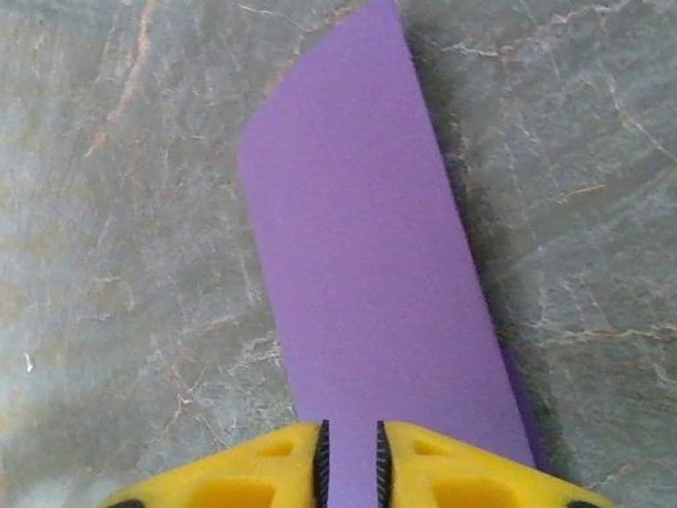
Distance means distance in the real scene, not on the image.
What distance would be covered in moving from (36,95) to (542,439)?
0.415 metres

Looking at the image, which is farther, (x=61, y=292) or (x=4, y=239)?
(x=4, y=239)

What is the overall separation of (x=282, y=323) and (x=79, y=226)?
8.57 inches

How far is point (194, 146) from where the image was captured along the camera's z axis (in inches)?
9.00

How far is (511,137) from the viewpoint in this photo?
123 millimetres

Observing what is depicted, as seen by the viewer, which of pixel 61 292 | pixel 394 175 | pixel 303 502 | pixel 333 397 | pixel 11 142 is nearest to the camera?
pixel 303 502

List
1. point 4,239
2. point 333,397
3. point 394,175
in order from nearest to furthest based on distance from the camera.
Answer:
1. point 394,175
2. point 333,397
3. point 4,239

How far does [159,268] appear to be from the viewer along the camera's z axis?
0.262 m

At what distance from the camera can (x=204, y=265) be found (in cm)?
23.0

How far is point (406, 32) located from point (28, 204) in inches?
15.31

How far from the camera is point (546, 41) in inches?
4.54

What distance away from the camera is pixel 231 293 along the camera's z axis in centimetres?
21.6

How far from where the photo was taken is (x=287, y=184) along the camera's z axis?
0.178 meters

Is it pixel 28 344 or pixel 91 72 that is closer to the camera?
pixel 91 72

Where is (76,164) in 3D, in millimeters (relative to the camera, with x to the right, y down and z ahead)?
(-170, -58, 336)

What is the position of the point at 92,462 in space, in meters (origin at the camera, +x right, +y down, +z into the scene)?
(-0.170, 0.144, 0.357)

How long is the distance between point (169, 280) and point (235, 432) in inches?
3.21

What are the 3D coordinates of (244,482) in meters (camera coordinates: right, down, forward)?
(-0.013, 0.032, 0.072)

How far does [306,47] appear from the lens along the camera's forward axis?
17.3cm

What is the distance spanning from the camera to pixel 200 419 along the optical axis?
244 millimetres

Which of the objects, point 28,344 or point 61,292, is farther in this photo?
point 28,344

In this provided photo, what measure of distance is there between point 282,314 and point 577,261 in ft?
0.350

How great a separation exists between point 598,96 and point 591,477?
8.6cm
